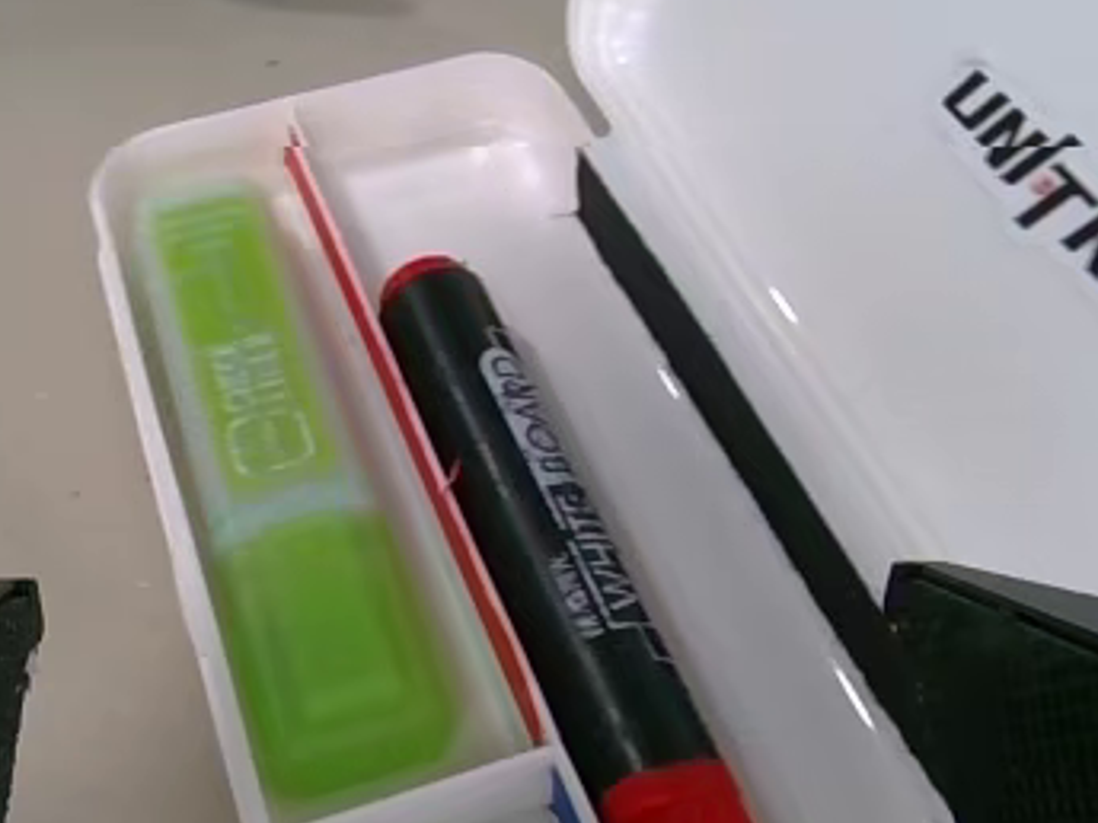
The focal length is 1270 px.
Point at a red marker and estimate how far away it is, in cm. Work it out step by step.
Position in the image: (598, 649)
Endpoints: (541, 690), (658, 638)
Apparent size = √((658 - 541)² + (690 - 638)²) = 128 px
True size ≈ 1.7 cm
Depth = focal length · true size / apparent size = 1270 · 1.7 / 128 = 16.9 cm
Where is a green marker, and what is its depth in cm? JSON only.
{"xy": [288, 534], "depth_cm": 18.2}
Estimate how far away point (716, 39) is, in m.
0.208
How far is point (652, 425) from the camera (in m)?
0.206
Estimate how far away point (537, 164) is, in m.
0.242
